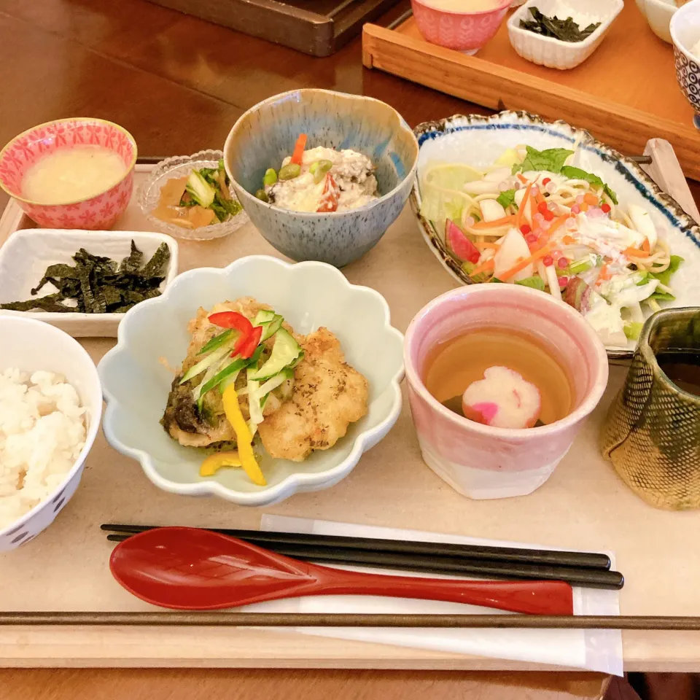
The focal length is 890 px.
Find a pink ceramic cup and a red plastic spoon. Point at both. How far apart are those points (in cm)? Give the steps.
Pink ceramic cup: pixel (488, 445), depth ≈ 37.4 cm
Red plastic spoon: pixel (277, 574), depth ≈ 39.1 cm
Gap in the image plane ≈ 10.8 cm
Depth gap = 39.1 − 37.4 = 1.7 cm
Distance = √(gap in the image plane² + depth gap²) = √(10.8² + 1.7²) = 10.9 cm
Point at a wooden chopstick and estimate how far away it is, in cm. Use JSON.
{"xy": [439, 563], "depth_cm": 39.4}
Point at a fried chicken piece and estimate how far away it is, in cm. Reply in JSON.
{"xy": [214, 407], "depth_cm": 41.8}
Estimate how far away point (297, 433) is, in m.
0.413
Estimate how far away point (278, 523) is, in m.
0.416
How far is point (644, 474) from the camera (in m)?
0.408
